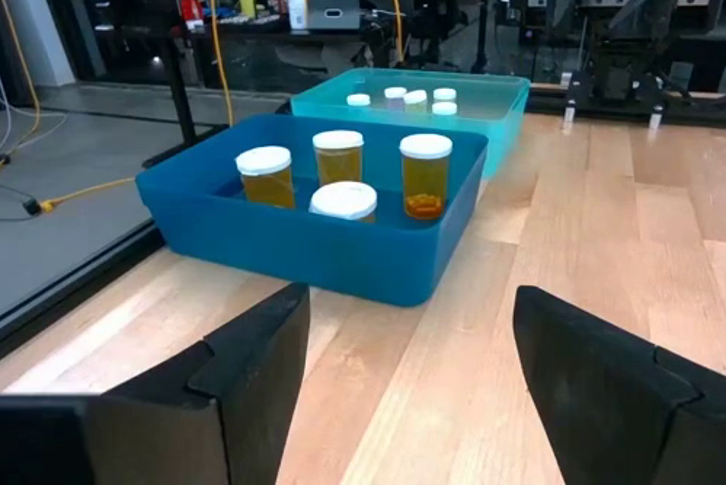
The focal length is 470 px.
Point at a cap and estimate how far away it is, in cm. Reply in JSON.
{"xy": [421, 144], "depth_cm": 41.6}
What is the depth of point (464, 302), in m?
0.333
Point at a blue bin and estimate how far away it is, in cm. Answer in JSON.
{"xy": [379, 261], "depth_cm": 30.9}
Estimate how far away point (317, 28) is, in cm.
185.3
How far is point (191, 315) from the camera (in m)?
0.331
